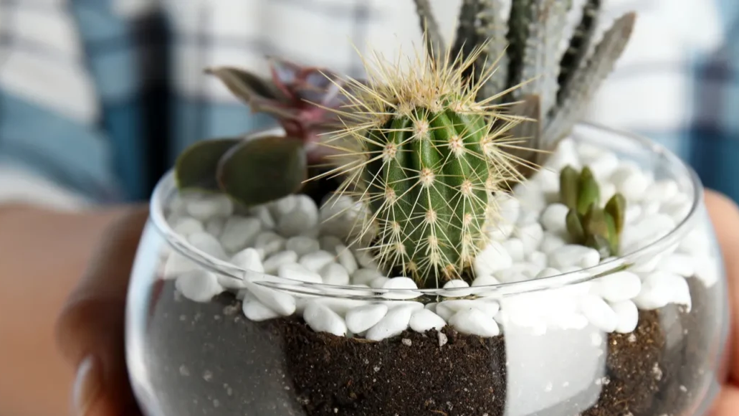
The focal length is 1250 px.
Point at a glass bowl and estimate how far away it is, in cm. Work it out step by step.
Pixel: (434, 350)
Endpoints: (131, 369), (727, 327)
Span in the image = sqrt((727 - 131)^2 + (369 - 327)^2) = 597 px
Actual span ≈ 15.3 cm
Depth = focal length * actual span / span in the image = 1250 * 15.3 / 597 = 32.0 cm
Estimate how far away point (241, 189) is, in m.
0.363
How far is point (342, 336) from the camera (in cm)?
30.5
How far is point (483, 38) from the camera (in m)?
0.370
